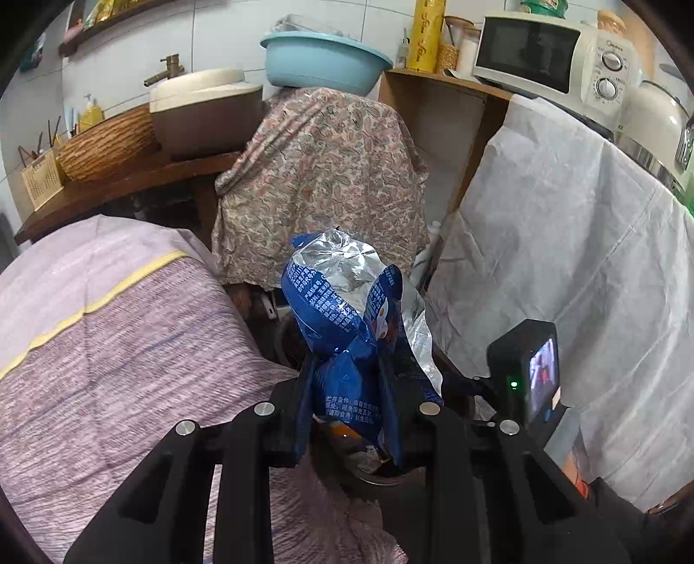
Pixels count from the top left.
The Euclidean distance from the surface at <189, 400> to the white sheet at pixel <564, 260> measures 50.6 cm.
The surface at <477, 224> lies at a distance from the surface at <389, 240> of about 30.1 cm.
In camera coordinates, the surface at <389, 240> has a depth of 75.1 cm.
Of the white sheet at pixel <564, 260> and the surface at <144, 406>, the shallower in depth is the surface at <144, 406>.
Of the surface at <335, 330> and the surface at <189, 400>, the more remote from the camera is the surface at <189, 400>.
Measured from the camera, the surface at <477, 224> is 48.7 cm away.
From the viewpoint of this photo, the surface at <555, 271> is 34.0 cm away.
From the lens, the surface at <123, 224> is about 26.4 cm away.
